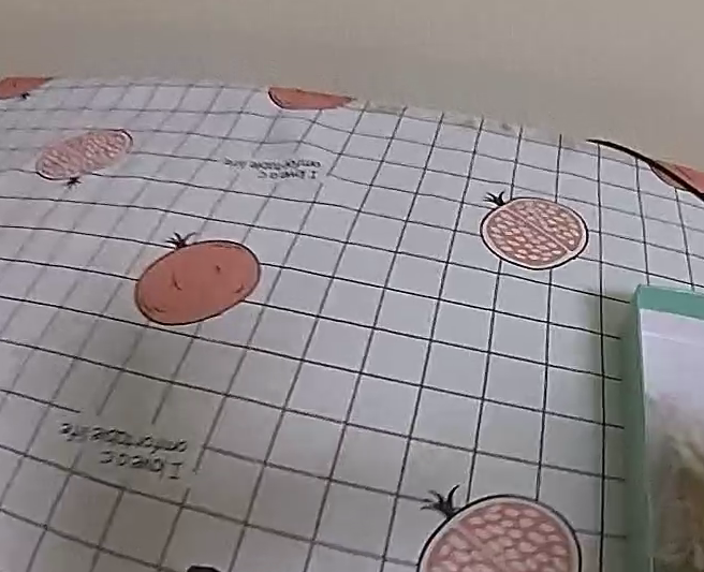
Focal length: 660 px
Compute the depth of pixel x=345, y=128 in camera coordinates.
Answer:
approx. 18.3 in
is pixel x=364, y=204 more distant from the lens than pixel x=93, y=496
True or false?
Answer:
true
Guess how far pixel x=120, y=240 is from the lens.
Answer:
approx. 14.9 in
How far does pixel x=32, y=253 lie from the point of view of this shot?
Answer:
approx. 14.8 in
